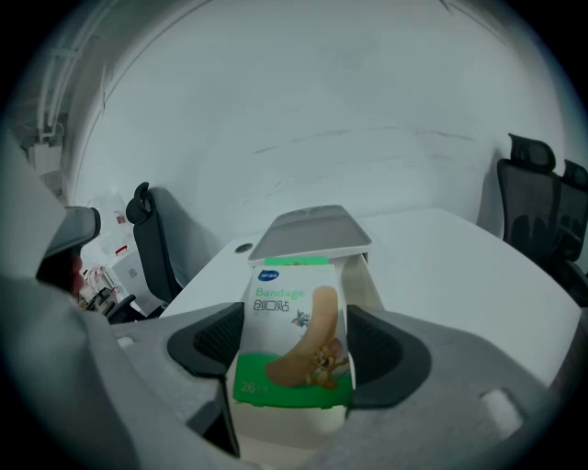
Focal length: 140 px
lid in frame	Yes
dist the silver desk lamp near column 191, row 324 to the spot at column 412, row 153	No silver desk lamp visible
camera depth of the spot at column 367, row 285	160mm
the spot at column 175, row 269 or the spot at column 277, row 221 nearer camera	The spot at column 277, row 221
